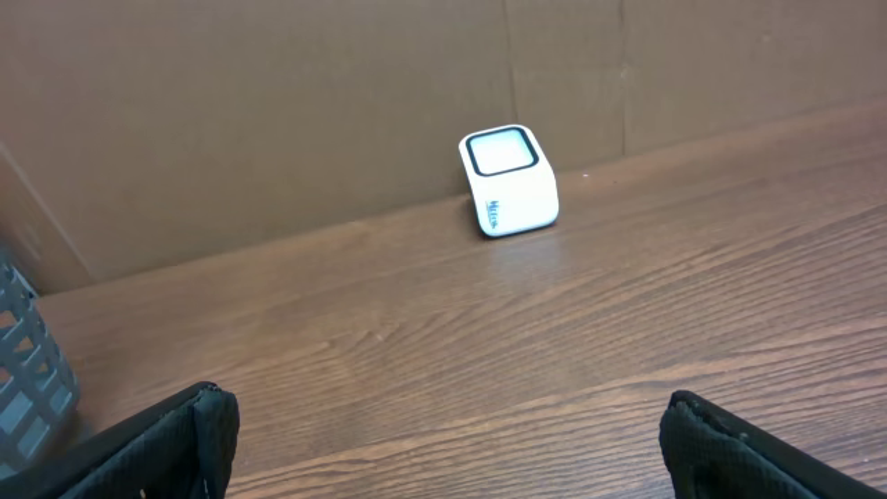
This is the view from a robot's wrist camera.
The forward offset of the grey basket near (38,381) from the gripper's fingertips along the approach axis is 16.2 centimetres.
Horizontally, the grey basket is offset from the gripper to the left.
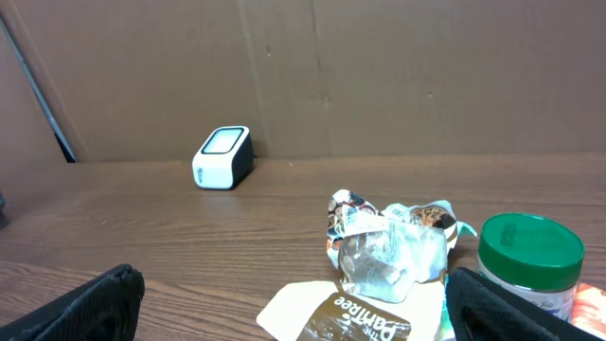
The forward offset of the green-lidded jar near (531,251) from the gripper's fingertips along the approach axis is 10.9 centimetres.
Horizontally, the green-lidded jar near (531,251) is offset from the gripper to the right.
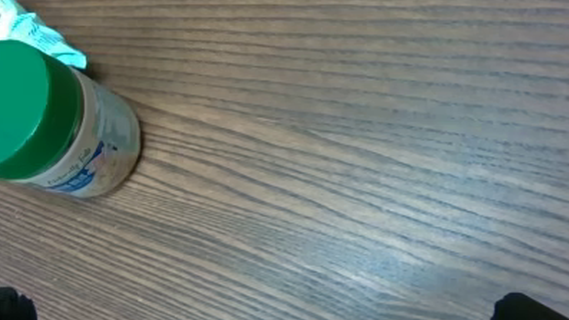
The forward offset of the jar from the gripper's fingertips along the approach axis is 12.1 centimetres.
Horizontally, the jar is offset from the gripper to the left.
